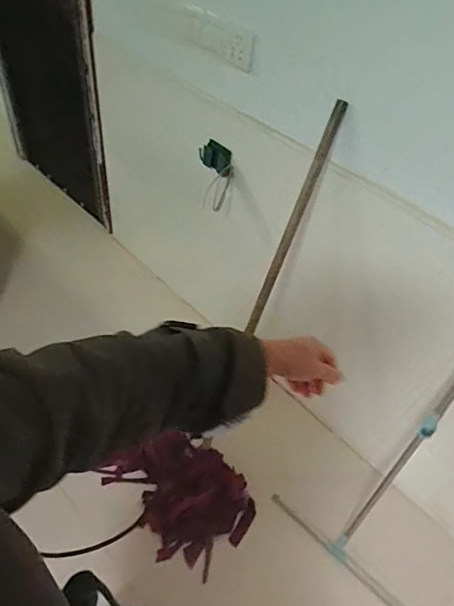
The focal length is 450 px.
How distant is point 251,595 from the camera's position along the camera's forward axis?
1.217 m

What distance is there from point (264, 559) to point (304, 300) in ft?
2.454

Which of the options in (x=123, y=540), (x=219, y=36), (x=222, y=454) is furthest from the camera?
(x=222, y=454)

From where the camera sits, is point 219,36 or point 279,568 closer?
point 219,36

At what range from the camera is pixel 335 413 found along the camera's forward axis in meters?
1.430

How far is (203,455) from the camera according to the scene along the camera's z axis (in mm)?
1387

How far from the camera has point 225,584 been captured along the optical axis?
122.7 cm

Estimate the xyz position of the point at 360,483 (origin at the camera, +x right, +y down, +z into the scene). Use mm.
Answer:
(404, 546, 1354)

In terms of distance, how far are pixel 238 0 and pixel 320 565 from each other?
60.75 inches

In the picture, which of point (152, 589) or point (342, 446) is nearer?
point (152, 589)

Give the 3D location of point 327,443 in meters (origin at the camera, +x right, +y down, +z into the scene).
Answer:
(0.317, 0.444, 1.411)

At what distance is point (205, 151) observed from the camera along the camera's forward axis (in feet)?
4.357

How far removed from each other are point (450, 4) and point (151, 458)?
177.4 centimetres

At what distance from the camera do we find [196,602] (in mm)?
1196

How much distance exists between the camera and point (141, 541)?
1269 mm

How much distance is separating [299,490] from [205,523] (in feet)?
0.981

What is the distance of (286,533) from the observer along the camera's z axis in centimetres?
130.2

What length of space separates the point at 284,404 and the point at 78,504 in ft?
2.295

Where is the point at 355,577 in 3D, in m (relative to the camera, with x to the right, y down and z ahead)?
(0.355, 0.760, 1.237)

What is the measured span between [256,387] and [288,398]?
107.9 cm

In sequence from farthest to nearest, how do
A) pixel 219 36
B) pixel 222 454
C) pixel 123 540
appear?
pixel 222 454 > pixel 123 540 > pixel 219 36

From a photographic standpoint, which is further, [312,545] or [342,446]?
[342,446]

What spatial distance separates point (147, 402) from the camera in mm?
387
